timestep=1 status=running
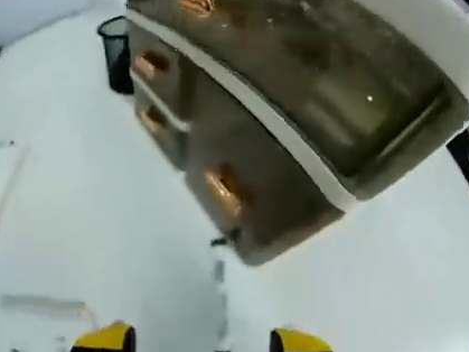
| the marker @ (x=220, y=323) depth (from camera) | 17.0 centimetres |
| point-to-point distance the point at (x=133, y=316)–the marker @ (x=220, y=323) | 7.3 centimetres |
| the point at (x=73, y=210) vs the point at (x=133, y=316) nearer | the point at (x=133, y=316) |
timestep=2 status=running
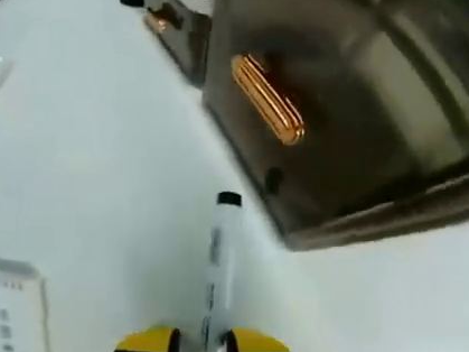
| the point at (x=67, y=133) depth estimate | 13.0 centimetres |
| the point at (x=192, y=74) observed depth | 14.3 centimetres |
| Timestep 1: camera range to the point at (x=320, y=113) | 8.5 centimetres |
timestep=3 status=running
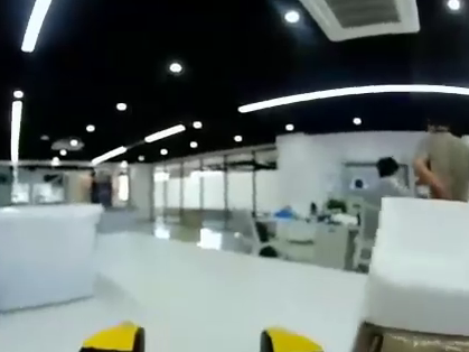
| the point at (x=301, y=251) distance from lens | 236.6 centimetres |
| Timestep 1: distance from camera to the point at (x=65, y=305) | 14.1 centimetres |
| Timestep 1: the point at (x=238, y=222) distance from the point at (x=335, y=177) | 10.4 centimetres |
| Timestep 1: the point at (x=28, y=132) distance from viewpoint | 22.5 centimetres |
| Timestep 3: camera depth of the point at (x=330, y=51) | 246.9 centimetres |
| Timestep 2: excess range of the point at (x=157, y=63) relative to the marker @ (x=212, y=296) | 5.3 centimetres |
